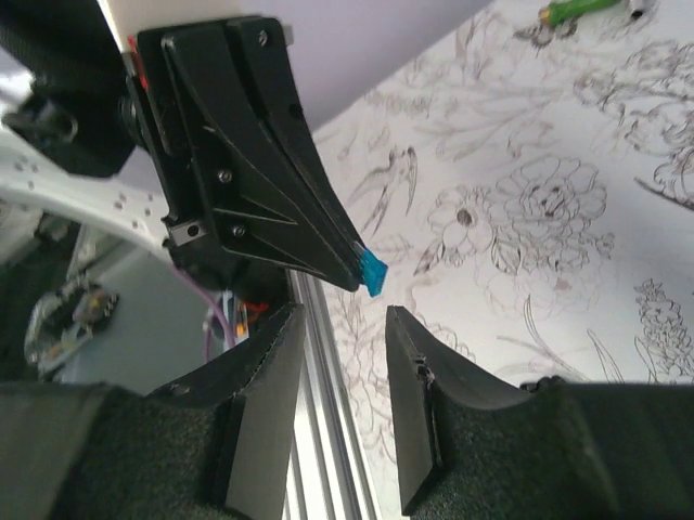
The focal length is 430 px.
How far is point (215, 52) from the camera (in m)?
0.172
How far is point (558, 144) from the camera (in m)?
0.441
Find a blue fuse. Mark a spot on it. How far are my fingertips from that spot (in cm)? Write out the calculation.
Where the fingertips would meet: at (334, 313), depth ≈ 14.9 cm
Blue fuse: at (371, 272), depth ≈ 17.3 cm
Ahead = object depth − fingertip depth = 17.3 − 14.9 = 2.4 cm
Right of the fingertips ≈ 1.4 cm
Down from the fingertips ≈ -1.4 cm
Total distance = √(ahead² + right² + down²) = √(2.4² + 1.4² + (-1.4)²) = 3.1 cm
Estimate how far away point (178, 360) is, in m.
0.601
